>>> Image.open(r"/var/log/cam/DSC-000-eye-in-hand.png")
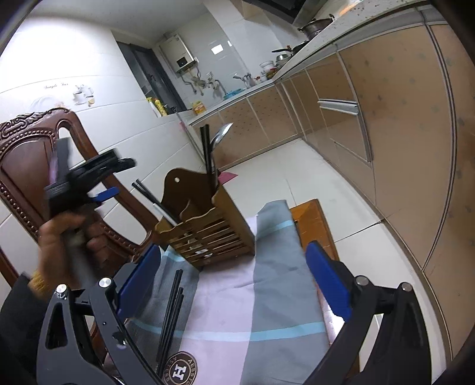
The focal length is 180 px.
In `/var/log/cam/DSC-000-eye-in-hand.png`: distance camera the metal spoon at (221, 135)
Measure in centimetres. 30.0 centimetres.
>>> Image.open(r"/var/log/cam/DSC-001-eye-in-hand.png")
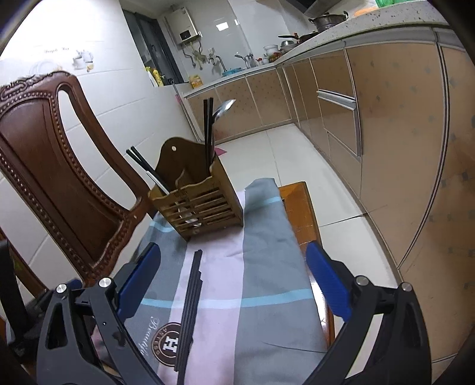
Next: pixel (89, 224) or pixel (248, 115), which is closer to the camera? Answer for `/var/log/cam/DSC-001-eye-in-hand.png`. Pixel (89, 224).
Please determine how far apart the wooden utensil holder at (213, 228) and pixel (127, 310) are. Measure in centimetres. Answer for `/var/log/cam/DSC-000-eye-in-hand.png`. 24.2 centimetres.
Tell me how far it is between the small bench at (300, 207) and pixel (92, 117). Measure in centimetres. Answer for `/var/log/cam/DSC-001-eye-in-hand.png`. 56.3 centimetres.
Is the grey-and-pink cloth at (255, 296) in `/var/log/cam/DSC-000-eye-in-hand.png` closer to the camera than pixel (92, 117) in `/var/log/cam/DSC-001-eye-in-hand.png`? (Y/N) Y.
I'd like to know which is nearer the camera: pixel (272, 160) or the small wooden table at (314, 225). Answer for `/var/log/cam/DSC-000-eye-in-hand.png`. The small wooden table at (314, 225).
